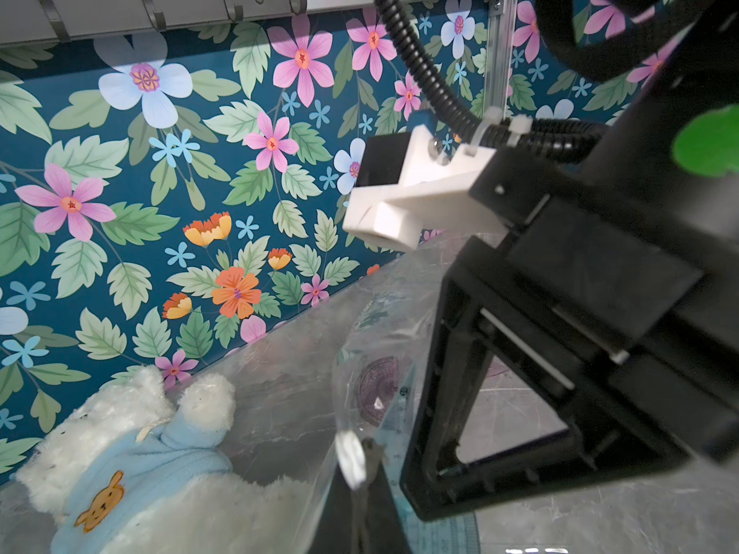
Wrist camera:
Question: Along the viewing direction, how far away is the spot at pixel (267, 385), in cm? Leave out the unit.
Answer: 42.0

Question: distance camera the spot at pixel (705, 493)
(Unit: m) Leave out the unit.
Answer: 0.271

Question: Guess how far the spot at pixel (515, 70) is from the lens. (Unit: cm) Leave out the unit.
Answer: 61.9

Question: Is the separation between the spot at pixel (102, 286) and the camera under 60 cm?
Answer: yes

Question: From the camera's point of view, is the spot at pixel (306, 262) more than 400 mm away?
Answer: yes

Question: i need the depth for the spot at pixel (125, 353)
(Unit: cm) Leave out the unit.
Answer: 40.9

